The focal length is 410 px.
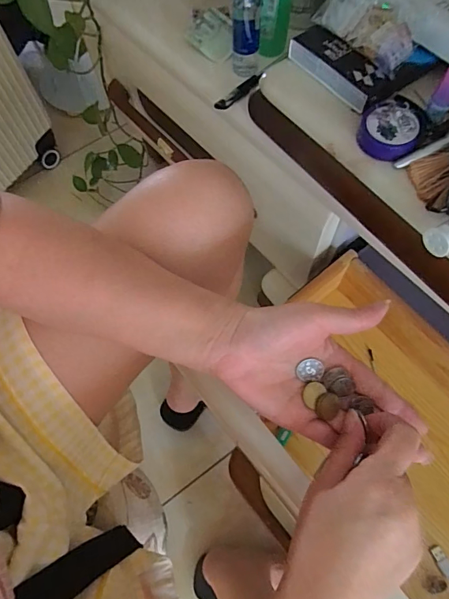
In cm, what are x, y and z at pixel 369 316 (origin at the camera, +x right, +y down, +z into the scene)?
(10.3, 1.2, 29.2)

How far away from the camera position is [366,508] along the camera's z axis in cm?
24.4

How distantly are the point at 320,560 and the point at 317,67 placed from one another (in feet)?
1.327

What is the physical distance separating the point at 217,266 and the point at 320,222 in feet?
0.584

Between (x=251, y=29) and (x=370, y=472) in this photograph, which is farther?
(x=251, y=29)

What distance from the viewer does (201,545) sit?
0.662m

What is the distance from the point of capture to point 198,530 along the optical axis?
2.208ft

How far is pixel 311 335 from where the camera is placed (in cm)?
28.9

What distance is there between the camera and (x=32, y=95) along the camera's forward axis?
866 mm

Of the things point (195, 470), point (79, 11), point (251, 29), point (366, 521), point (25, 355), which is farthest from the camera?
point (195, 470)

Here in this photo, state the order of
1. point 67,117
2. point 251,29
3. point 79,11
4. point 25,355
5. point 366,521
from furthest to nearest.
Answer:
point 67,117 > point 79,11 > point 251,29 > point 25,355 > point 366,521

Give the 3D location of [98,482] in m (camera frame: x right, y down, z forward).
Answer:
(-0.132, 0.191, 0.422)

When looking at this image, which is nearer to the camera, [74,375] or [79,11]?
[74,375]

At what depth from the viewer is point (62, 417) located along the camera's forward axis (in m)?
0.365

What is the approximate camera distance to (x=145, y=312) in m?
0.289

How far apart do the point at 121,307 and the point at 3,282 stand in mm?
84

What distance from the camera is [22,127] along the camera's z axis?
87.2 cm

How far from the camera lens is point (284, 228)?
1.871 ft

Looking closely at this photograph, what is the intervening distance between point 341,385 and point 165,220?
0.189 meters

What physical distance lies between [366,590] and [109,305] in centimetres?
23.8

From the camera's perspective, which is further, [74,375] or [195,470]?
[195,470]

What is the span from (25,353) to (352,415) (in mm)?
268

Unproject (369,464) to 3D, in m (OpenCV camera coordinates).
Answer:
(0.092, 0.104, 0.259)
